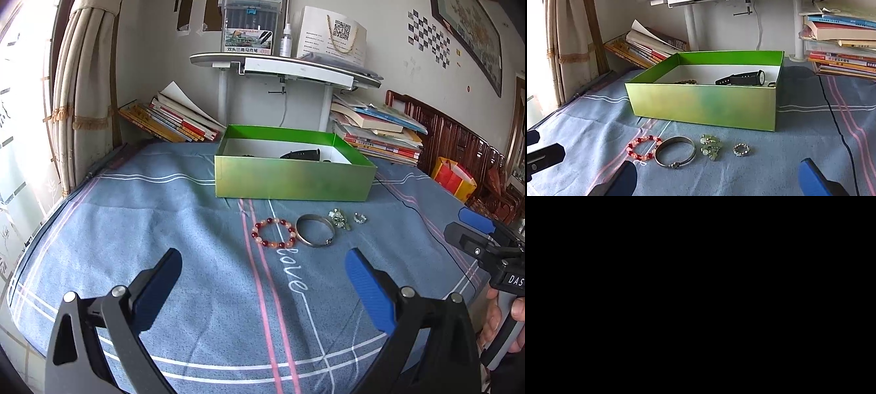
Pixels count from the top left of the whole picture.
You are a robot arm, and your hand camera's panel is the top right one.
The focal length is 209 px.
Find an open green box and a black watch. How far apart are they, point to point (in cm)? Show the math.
Open green box: at (705, 104), depth: about 32.4 cm
Black watch: at (744, 79), depth: about 45.8 cm
Difference across the image: about 9.5 cm
Depth difference = 45.8 - 32.4 = 13.4 cm
Total distance = sqrt(difference across the image^2 + depth difference^2) = sqrt(9.5^2 + 13.4^2) = 16.4 cm
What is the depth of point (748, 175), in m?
0.238
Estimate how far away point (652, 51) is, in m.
0.627
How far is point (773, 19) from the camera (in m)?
0.634
